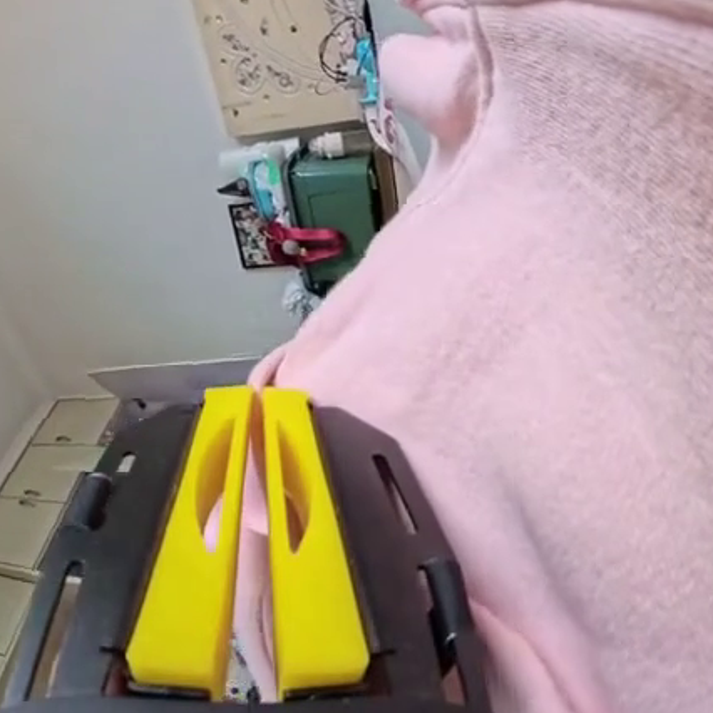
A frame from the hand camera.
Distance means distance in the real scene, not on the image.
how far away is the spot at pixel 290,230 from the spot at pixel 72,138
1.71 m.
What distance is the spot at pixel 2,77 from the camera at?
2.21 m.
The spot at pixel 210,164 is how far from the camera?
2.81 m.
